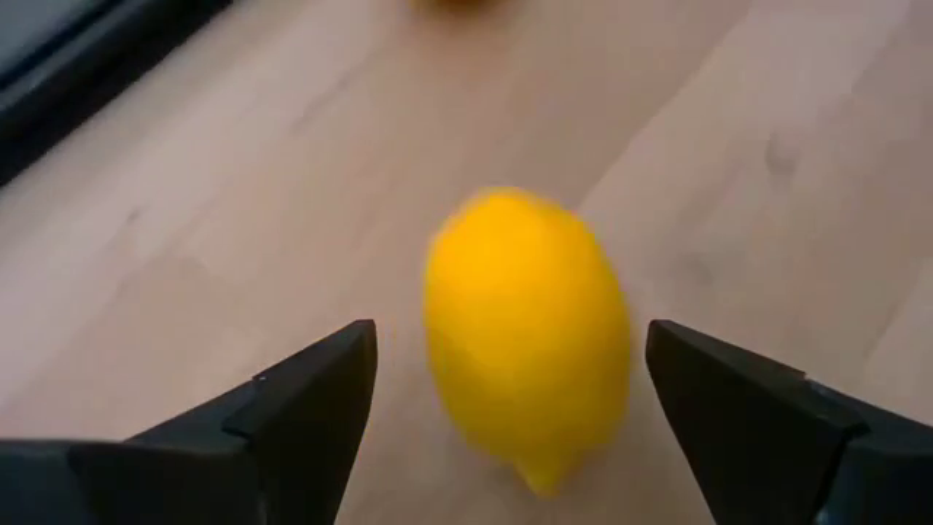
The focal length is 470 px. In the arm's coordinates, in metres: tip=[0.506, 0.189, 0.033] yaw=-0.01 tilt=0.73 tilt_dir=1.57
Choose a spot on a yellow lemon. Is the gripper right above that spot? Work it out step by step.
Yellow lemon: at (526, 315)
Going straight down, the gripper lands at: (514, 349)
Offset right in the image ~ 0.001 m
Offset up in the image ~ 0.002 m
Image right, in the arm's axes = (cos(yaw), sin(yaw)) = (cos(-0.01), sin(-0.01)) = (1.000, -0.010)
Image up, in the arm's axes = (-sin(yaw), cos(yaw)) = (0.010, 1.000)
Move = offset right * image right + offset up * image up = 0.001 * (1.000, -0.010) + 0.002 * (0.010, 1.000) = (0.001, 0.002) m
New position = tip + move = (0.506, 0.189) + (0.001, 0.002) = (0.507, 0.191) m
Length of the move = sqrt(0.001**2 + 0.002**2) = 0.002 m
Lined up (within 0.02 m)? 0.002 < 0.02, so yes
